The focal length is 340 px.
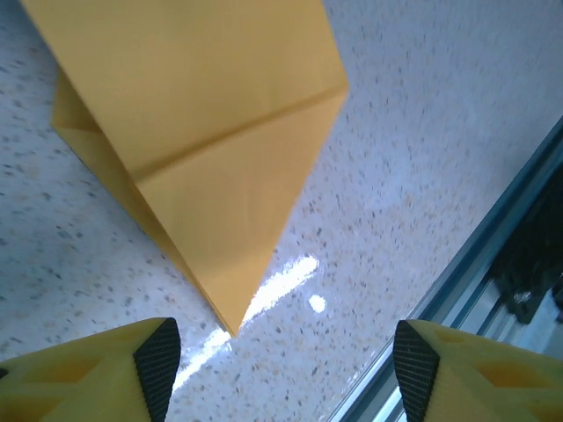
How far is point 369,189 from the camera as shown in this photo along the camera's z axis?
0.796 feet

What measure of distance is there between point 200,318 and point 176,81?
4.55 inches

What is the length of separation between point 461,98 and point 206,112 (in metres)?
0.261

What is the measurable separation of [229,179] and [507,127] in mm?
324

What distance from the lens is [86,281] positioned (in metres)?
0.153

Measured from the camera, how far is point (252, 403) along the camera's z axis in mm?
188

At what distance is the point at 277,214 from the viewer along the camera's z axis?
0.532 ft

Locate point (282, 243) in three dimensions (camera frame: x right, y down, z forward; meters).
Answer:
(0.001, 0.020, 0.205)

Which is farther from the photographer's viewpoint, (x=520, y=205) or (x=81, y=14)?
(x=520, y=205)

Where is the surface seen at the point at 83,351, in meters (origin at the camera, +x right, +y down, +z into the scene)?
(-0.041, 0.029, 0.070)

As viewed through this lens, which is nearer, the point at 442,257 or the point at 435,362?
the point at 435,362

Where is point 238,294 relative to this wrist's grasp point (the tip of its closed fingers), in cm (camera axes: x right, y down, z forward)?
(-2.3, 0.8, 7.9)

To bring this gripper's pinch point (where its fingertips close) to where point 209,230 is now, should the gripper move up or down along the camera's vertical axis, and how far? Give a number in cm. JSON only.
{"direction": "up", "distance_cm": 2.5}

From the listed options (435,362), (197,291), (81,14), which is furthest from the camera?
(197,291)

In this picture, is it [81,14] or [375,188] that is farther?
[375,188]

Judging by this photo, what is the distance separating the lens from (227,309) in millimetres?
173

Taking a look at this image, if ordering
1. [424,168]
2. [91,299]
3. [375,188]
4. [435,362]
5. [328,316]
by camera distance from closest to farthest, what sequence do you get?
[435,362], [91,299], [328,316], [375,188], [424,168]

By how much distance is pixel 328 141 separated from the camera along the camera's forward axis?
227 mm

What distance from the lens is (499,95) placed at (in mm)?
337

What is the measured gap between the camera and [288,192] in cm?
15.8

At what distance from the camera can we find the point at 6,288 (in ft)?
0.457

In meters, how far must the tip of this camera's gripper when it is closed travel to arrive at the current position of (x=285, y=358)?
0.119

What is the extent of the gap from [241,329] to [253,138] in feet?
0.348

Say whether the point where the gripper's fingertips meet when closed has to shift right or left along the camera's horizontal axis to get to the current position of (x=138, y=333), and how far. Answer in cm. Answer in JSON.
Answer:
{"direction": "left", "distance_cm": 3.4}

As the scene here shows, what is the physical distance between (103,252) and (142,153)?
0.055 m

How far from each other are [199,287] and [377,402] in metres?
0.154

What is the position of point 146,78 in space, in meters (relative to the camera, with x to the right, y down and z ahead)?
(-0.051, -0.050, 0.129)
